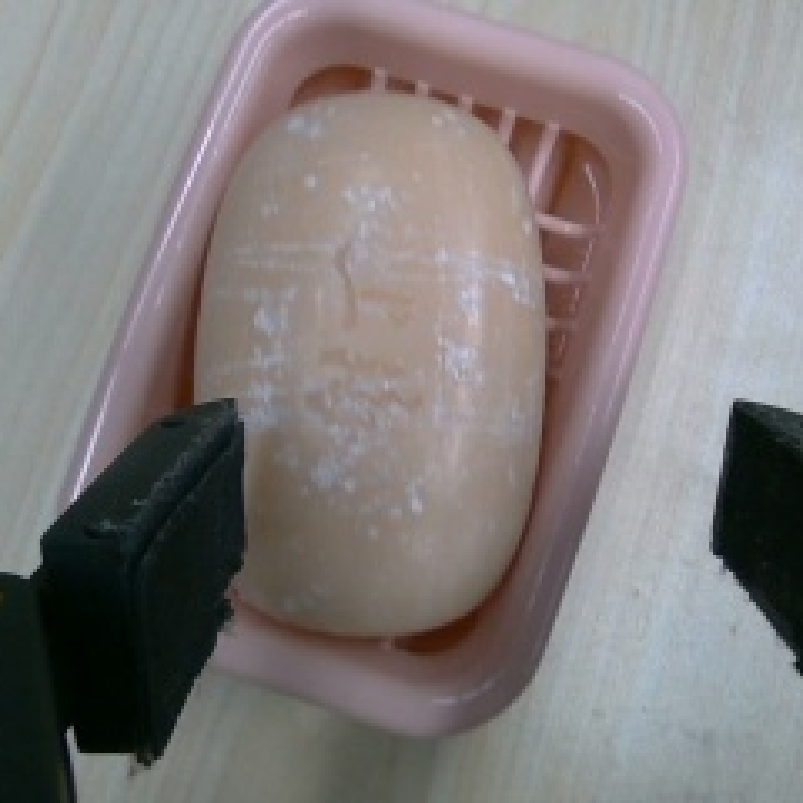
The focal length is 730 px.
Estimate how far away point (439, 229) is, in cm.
11.2
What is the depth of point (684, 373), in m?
0.156
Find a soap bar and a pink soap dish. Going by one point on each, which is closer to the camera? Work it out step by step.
Soap bar: pixel (373, 316), depth ≈ 11.0 cm
Pink soap dish: pixel (577, 112), depth ≈ 13.2 cm
Depths: 11.0 < 13.2
Closer: soap bar
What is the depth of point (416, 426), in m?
0.109
